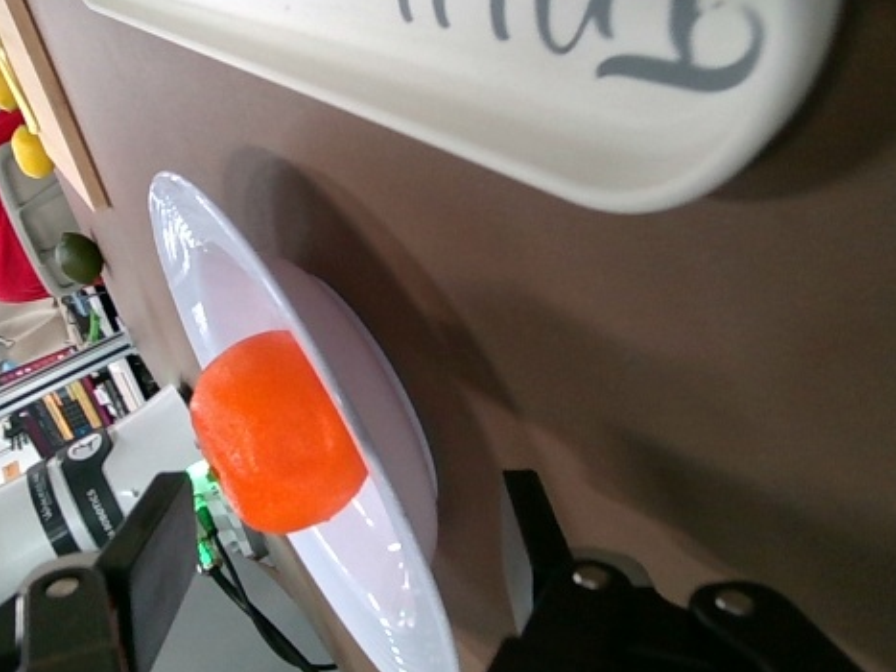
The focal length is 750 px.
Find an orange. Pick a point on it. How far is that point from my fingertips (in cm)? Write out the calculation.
Where the fingertips would meet: pixel (347, 498), depth ≈ 16.4 cm
Orange: pixel (275, 432), depth ≈ 23.2 cm
Ahead = object depth - fingertip depth = 23.2 - 16.4 = 6.8 cm
Right of the fingertips ≈ -2.7 cm
Down from the fingertips ≈ 0.4 cm
Distance = sqrt(ahead^2 + right^2 + down^2) = sqrt(6.8^2 + (-2.7)^2 + 0.4^2) = 7.3 cm
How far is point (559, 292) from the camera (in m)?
0.150
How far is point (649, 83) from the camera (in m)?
0.104
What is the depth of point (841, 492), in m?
0.110
